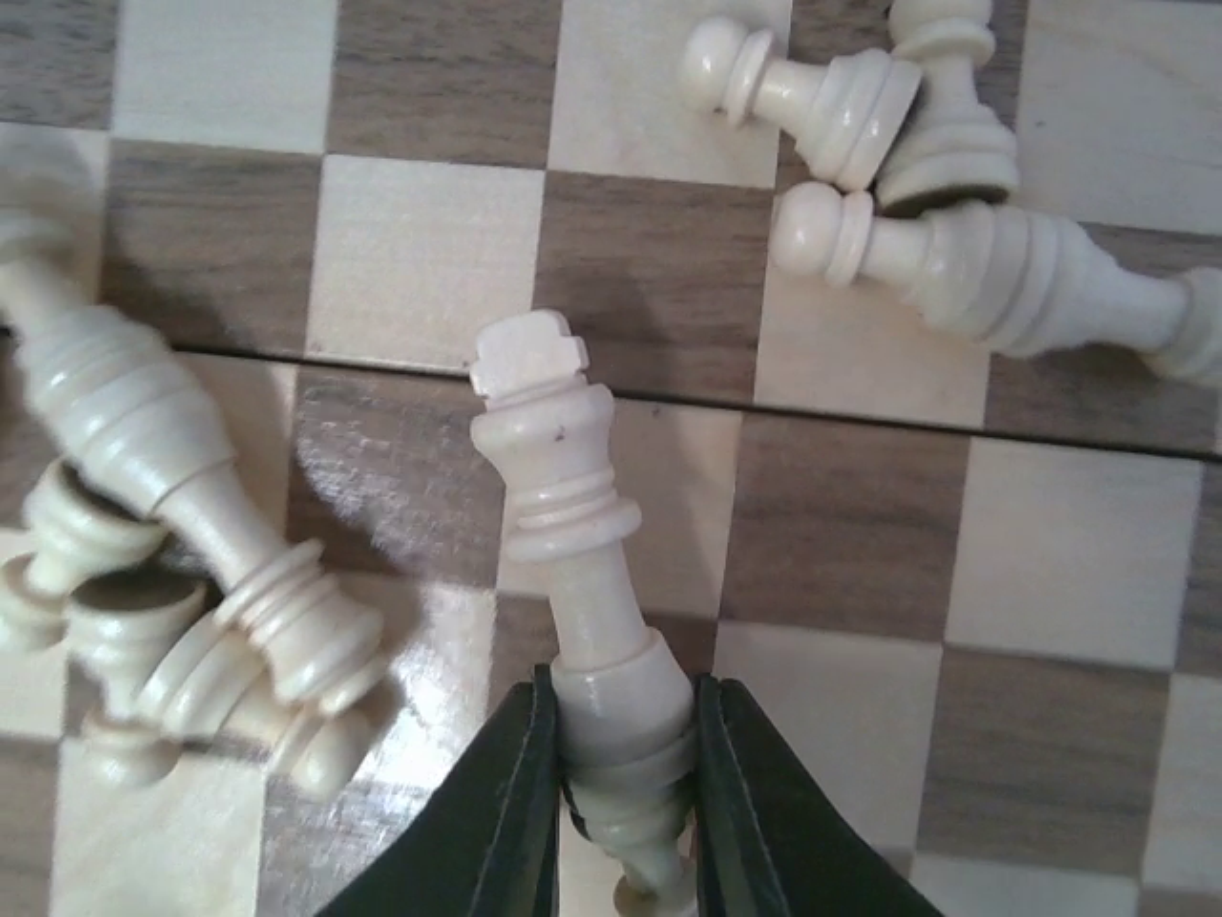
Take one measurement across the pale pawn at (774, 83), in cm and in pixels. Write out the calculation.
Real size ≈ 2.7 cm
Edges: (685, 47), (895, 133)
Size in the image = sqrt((895 - 685)^2 + (133 - 47)^2) = 227 px
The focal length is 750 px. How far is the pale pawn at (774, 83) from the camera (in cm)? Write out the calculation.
Depth = focal length * real size / size in the image = 750 * 2.7 / 227 = 8.9 cm
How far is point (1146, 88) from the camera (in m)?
0.096
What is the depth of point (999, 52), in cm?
9.7
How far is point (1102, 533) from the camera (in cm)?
9.9
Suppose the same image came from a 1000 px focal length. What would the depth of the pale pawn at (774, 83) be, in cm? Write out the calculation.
Depth = focal length * real size / size in the image = 1000 * 2.7 / 227 = 11.9 cm
